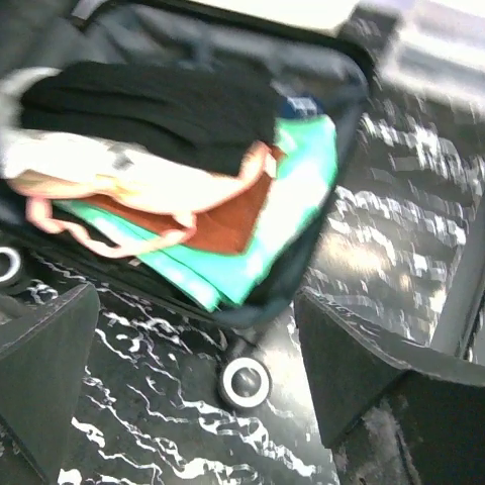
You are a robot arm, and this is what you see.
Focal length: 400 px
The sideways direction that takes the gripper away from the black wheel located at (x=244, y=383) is left.
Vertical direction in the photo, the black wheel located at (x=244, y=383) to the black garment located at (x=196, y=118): up.
